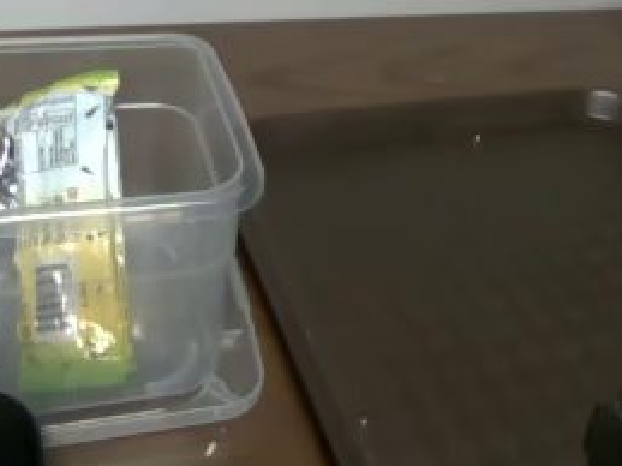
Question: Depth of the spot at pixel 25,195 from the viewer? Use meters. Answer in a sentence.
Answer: The spot at pixel 25,195 lies at roughly 0.298m from the camera.

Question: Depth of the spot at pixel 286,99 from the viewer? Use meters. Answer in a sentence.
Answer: The spot at pixel 286,99 lies at roughly 0.510m from the camera.

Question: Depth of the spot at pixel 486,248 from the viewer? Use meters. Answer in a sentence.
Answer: The spot at pixel 486,248 lies at roughly 0.399m from the camera.

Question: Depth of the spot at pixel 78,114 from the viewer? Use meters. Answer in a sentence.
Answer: The spot at pixel 78,114 lies at roughly 0.311m from the camera.

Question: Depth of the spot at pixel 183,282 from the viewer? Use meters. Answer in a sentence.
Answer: The spot at pixel 183,282 lies at roughly 0.266m from the camera.

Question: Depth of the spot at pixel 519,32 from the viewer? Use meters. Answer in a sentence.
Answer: The spot at pixel 519,32 lies at roughly 0.634m from the camera.

